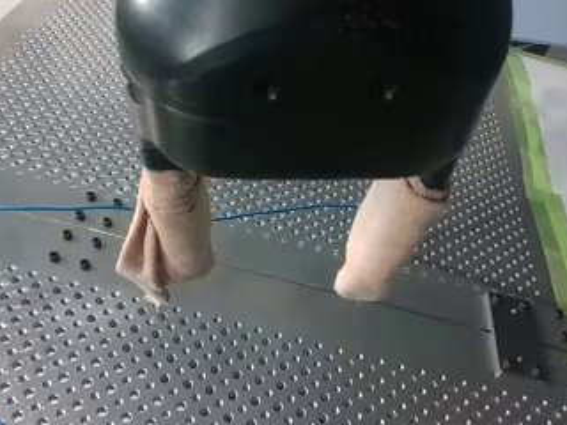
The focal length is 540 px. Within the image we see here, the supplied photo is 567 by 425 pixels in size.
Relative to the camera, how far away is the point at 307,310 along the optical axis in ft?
1.754

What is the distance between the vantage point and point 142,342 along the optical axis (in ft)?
1.556

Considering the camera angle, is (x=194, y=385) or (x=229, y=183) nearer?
(x=194, y=385)

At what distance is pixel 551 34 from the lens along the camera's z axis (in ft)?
3.589

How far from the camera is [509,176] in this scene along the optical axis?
0.772m

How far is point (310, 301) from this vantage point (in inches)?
21.42

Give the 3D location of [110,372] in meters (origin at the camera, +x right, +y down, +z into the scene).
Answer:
(-0.146, 0.135, 0.444)

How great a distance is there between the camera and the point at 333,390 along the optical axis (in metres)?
0.480

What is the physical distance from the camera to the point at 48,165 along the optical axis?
1.961ft

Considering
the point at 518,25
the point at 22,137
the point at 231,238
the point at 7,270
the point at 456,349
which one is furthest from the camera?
the point at 518,25

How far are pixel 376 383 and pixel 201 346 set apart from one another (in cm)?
16.4

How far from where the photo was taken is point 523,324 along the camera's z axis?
0.579 meters

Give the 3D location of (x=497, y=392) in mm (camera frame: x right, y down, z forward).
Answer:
(201, 170, 517)

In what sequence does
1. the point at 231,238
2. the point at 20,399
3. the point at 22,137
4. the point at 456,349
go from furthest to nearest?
the point at 22,137 > the point at 231,238 > the point at 456,349 > the point at 20,399

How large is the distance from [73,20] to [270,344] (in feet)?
2.017

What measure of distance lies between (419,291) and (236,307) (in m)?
0.202

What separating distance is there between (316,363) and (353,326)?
0.197 ft

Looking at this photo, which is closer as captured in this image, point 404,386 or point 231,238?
point 404,386

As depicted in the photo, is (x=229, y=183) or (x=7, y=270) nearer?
(x=7, y=270)

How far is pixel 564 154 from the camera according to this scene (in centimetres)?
84.9

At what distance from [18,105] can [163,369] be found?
1.328ft

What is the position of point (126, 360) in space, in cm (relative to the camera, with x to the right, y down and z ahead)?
(-13.5, 12.8, 45.5)

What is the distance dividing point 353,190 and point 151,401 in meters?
0.364
